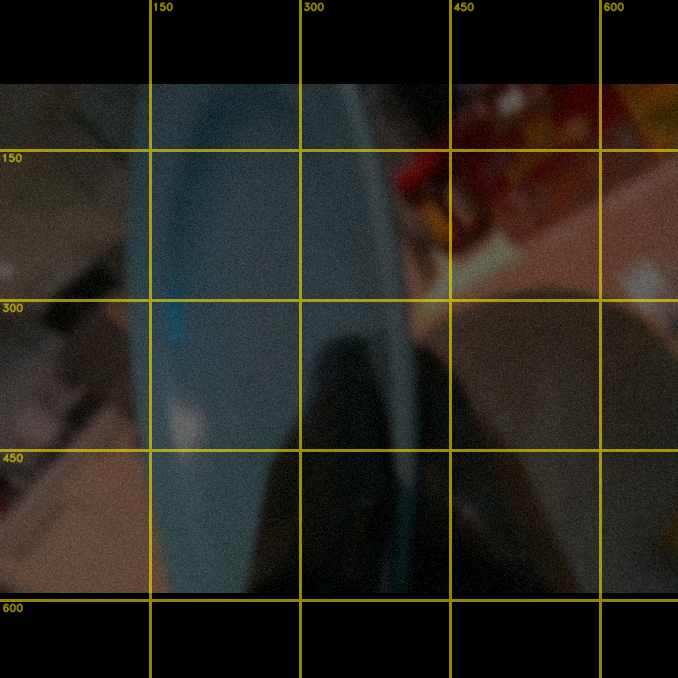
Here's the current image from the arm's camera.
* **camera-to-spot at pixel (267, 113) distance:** 120 mm
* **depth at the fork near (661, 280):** 257 mm
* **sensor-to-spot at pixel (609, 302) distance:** 275 mm
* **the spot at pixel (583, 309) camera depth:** 289 mm
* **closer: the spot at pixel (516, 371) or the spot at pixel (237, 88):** The spot at pixel (237, 88)
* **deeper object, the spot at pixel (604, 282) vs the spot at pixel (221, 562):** The spot at pixel (604, 282)
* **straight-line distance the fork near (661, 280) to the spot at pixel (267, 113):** 245 mm
